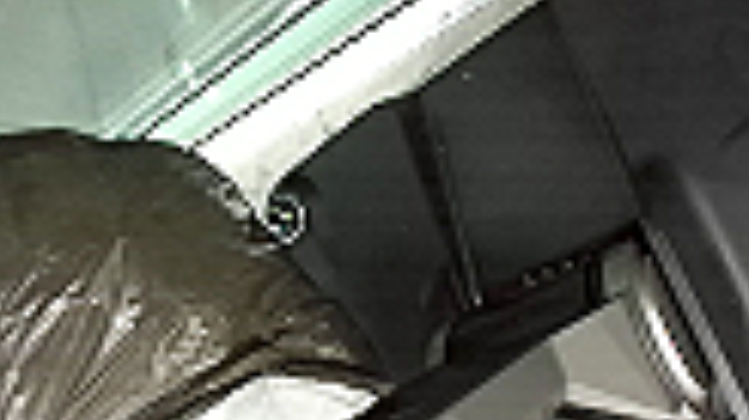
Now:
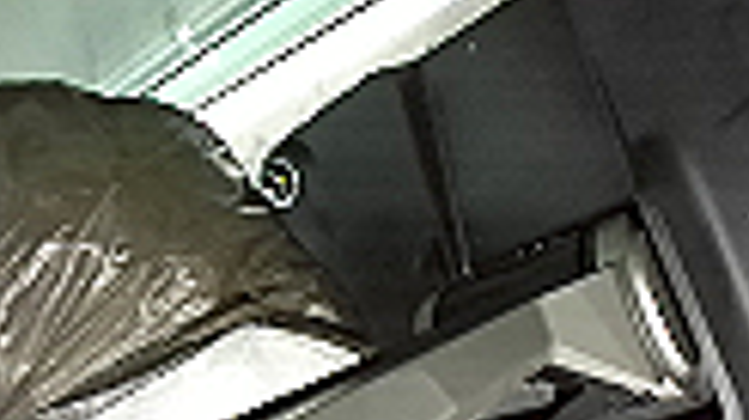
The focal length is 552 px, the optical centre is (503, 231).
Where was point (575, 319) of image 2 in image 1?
[587, 354]
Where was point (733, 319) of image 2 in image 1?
[746, 341]
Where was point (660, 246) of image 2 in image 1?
[666, 267]
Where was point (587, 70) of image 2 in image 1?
[586, 96]
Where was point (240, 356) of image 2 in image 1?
[257, 408]
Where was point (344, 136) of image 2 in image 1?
[346, 170]
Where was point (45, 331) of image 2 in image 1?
[58, 390]
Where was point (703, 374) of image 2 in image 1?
[717, 393]
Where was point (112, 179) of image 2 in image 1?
[118, 233]
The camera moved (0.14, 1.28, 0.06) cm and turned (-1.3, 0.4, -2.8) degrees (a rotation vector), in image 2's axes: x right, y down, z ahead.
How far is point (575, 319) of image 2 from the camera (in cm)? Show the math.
Same point in image 1: (587, 354)
Lens distortion: small
With the camera's turn undone = (587, 354) rotated by (1.3, -0.4, 2.8) degrees = (577, 345)
Shift in y = 345 - 319 = 26 px
Pixels from centre = 345 - 231 = 114 px
Depth = (focal length * move down - pixels from centre * move ahead) / shift = (552 * 1.28 - 114 * 0.06) / 26 = (706.56 - 6.84) / 26 = 699.72 / 26 = 26.9 cm
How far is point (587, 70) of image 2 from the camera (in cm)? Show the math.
Same point in image 1: (586, 96)
Lens distortion: small
With the camera's turn undone = (586, 96) rotated by (1.3, -0.4, 2.8) degrees = (589, 87)
Shift in y = 87 - 70 = 17 px
Pixels from centre = 87 - 231 = -144 px
Depth = (focal length * move down - pixels from centre * move ahead) / shift = (552 * 1.28 - (-144) * 0.06) / 17 = (706.56 - (-8.64)) / 17 = 715.2 / 17 = 42.1 cm
